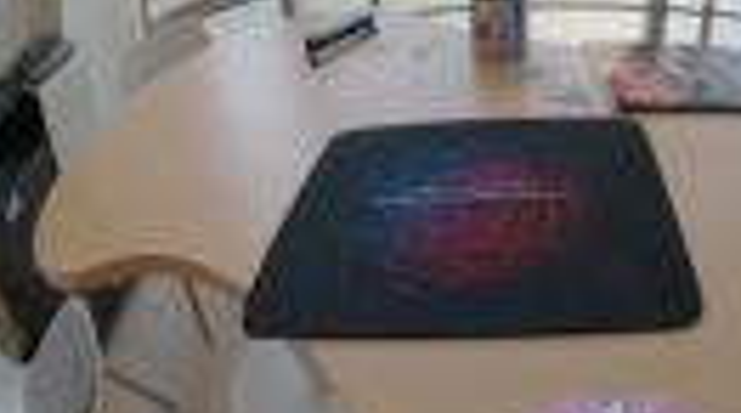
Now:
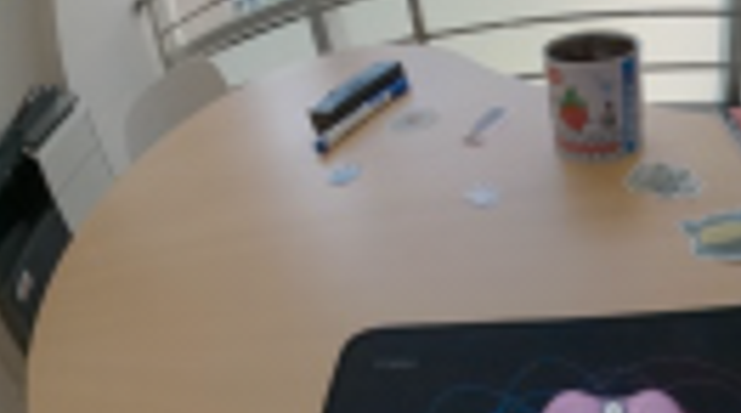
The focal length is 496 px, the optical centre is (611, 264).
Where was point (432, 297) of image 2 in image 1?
[385, 117]
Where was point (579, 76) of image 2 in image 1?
[489, 9]
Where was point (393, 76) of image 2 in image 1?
[365, 21]
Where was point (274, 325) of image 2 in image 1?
[282, 137]
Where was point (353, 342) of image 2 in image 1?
[335, 135]
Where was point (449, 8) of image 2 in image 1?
out of view
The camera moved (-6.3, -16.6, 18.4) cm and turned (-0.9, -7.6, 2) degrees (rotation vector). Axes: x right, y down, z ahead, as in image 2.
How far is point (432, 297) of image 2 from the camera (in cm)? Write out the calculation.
Same point in image 1: (385, 117)
Lens distortion: too large to triangulate
Estimated depth ~ 28.3 cm
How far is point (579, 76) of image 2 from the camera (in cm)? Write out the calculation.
Same point in image 1: (489, 9)
Lens distortion: too large to triangulate
Estimated depth ~ 33.2 cm
